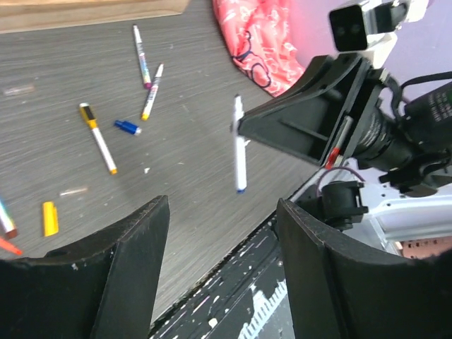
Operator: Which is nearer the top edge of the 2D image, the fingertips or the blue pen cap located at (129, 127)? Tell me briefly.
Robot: The blue pen cap located at (129, 127) is nearer the top of the 2D image than the fingertips.
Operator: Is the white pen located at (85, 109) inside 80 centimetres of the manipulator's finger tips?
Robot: yep
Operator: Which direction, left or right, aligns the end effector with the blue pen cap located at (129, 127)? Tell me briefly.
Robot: Should be left.
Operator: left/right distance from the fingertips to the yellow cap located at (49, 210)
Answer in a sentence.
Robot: It's 21.4 centimetres to the left.
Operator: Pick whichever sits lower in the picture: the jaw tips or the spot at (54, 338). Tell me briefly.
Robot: The spot at (54, 338) is lower in the picture.
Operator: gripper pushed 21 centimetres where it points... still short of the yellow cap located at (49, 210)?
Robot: nope
